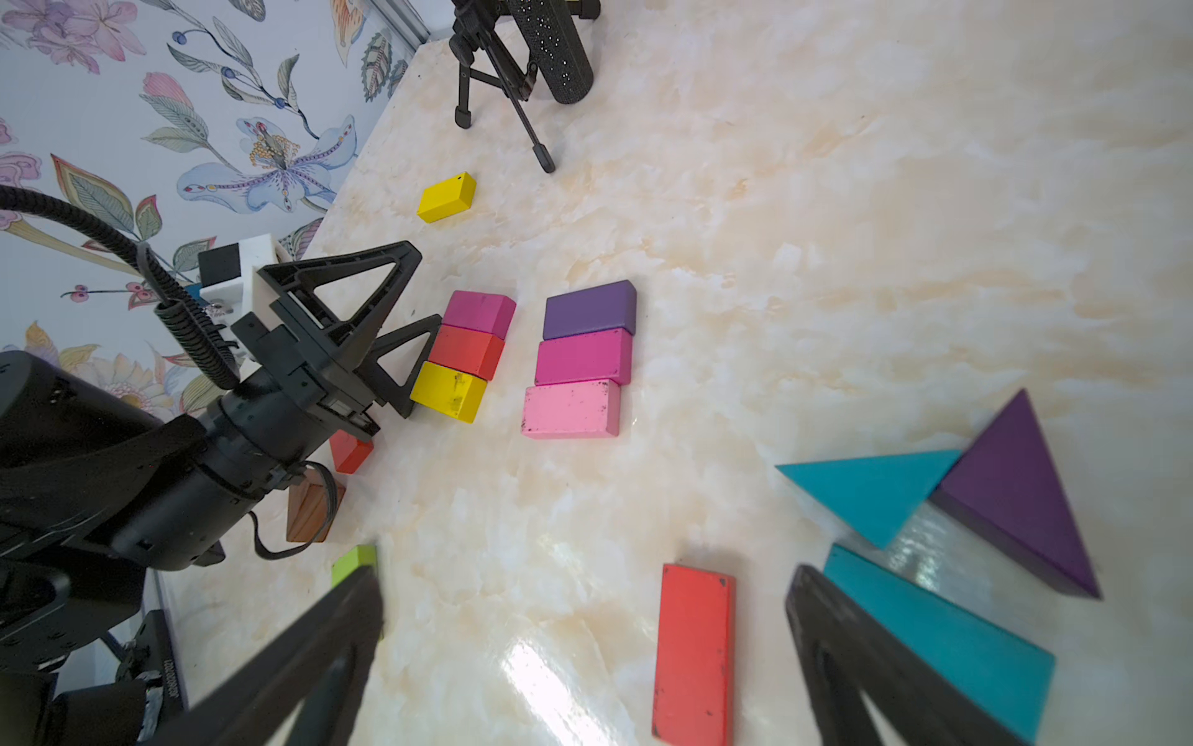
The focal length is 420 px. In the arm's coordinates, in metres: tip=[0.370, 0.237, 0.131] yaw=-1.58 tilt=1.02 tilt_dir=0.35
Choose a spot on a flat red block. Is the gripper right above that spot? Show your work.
Flat red block: at (694, 651)
Spot straight below the gripper: (707, 588)
Error right in the image ≈ -0.008 m
Error up in the image ≈ -0.022 m
Image right, in the arm's axes = (cos(yaw), sin(yaw)) = (cos(-1.58), sin(-1.58)) = (-0.009, -1.000)
Image up, in the arm's axes = (-sin(yaw), cos(yaw)) = (1.000, -0.009)
Move = error right × image right + error up × image up = -0.008 × (-0.009, -1.000) + (-0.022) × (1.000, -0.009) = (-0.022, 0.008) m
New position = tip + move = (0.370, 0.237) + (-0.022, 0.008) = (0.348, 0.245) m
Length of the move = √((-0.022)² + 0.008²) = 0.023 m
Lined up (within 0.02 m)? 0.023 ≥ 0.02, so no
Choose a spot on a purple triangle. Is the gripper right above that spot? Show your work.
Purple triangle: at (1020, 492)
Spot straight below the gripper: (707, 588)
Error right in the image ≈ 0.105 m
Error up in the image ≈ 0.026 m
Image right, in the arm's axes = (cos(yaw), sin(yaw)) = (cos(-1.58), sin(-1.58)) = (-0.009, -1.000)
Image up, in the arm's axes = (-sin(yaw), cos(yaw)) = (1.000, -0.009)
Move = error right × image right + error up × image up = 0.105 × (-0.009, -1.000) + 0.026 × (1.000, -0.009) = (0.025, -0.105) m
New position = tip + move = (0.370, 0.237) + (0.025, -0.105) = (0.395, 0.132) m
Length of the move = √(0.025² + (-0.105)²) = 0.108 m
Lined up (within 0.02 m)? 0.108 ≥ 0.02, so no
